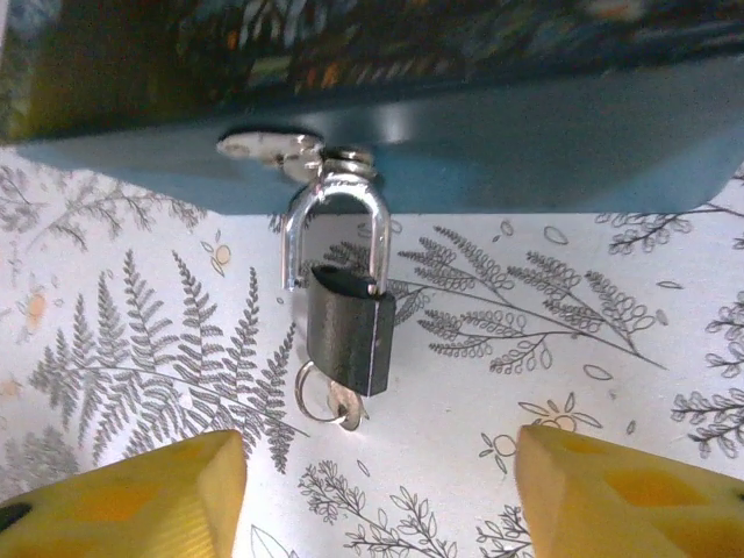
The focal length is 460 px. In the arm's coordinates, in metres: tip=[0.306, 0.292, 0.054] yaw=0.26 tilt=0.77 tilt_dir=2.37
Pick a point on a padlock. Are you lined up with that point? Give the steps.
Padlock: pixel (350, 337)
Spot straight below the gripper: (443, 428)
Error right in the picture ≈ -0.010 m
Error up in the picture ≈ 0.024 m
Picture right, in the arm's axes = (cos(yaw), sin(yaw)) = (cos(0.26), sin(0.26)) = (0.966, 0.257)
Picture up, in the arm's axes = (-sin(yaw), cos(yaw)) = (-0.257, 0.966)
Move = error right * picture right + error up * picture up = -0.010 * (0.966, 0.257) + 0.024 * (-0.257, 0.966) = (-0.016, 0.021) m
New position = tip + move = (0.306, 0.292) + (-0.016, 0.021) = (0.290, 0.313) m
Distance to move = sqrt((-0.016)^2 + 0.021^2) = 0.026 m
Lined up (within 0.02 m)? 0.026 >= 0.02, so no
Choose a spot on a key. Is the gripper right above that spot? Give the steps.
Key: pixel (345, 405)
Spot straight below the gripper: (443, 428)
Error right in the picture ≈ -0.031 m
Error up in the picture ≈ 0.006 m
Picture right, in the arm's axes = (cos(yaw), sin(yaw)) = (cos(0.26), sin(0.26)) = (0.966, 0.257)
Picture up, in the arm's axes = (-sin(yaw), cos(yaw)) = (-0.257, 0.966)
Move = error right * picture right + error up * picture up = -0.031 * (0.966, 0.257) + 0.006 * (-0.257, 0.966) = (-0.031, -0.002) m
New position = tip + move = (0.306, 0.292) + (-0.031, -0.002) = (0.275, 0.290) m
Distance to move = sqrt((-0.031)^2 + (-0.002)^2) = 0.031 m
Lined up (within 0.02 m)? 0.031 >= 0.02, so no
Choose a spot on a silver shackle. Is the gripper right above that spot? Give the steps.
Silver shackle: pixel (338, 222)
Spot straight below the gripper: (443, 428)
Error right in the picture ≈ -0.032 m
Error up in the picture ≈ 0.065 m
Picture right, in the arm's axes = (cos(yaw), sin(yaw)) = (cos(0.26), sin(0.26)) = (0.966, 0.257)
Picture up, in the arm's axes = (-sin(yaw), cos(yaw)) = (-0.257, 0.966)
Move = error right * picture right + error up * picture up = -0.032 * (0.966, 0.257) + 0.065 * (-0.257, 0.966) = (-0.048, 0.055) m
New position = tip + move = (0.306, 0.292) + (-0.048, 0.055) = (0.258, 0.347) m
Distance to move = sqrt((-0.048)^2 + 0.055^2) = 0.073 m
Lined up (within 0.02 m)? 0.073 >= 0.02, so no
